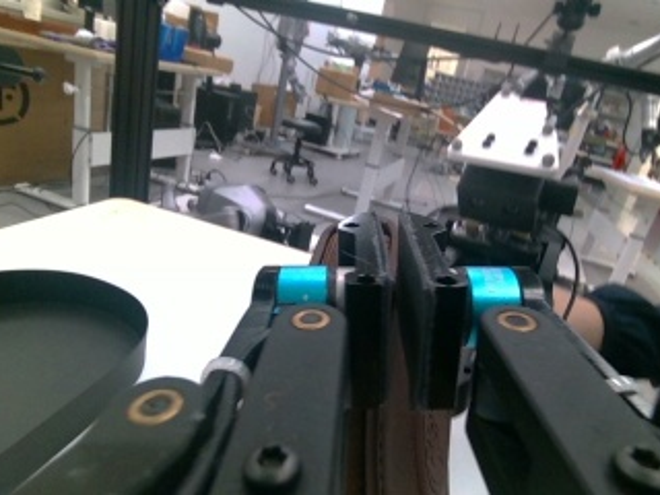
<question>what depth is the black oval tray at
Reply in plain English. Not visible? Then just say 'N/A'.</question>
<answer>Approximately 31.4 centimeters.</answer>
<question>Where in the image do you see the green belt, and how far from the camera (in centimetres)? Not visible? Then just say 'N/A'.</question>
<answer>N/A</answer>
<question>Can you tell how far the point at (x=163, y=126) is from the camera? Reply in plain English.</question>
<answer>I'd estimate 244.4 centimeters.</answer>
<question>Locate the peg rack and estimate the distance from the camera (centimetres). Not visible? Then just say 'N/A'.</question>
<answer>N/A</answer>
<question>How far does the point at (x=465, y=194) lie from the point of view of this shot? Reply in plain English.</question>
<answer>I'd estimate 23.3 centimeters.</answer>
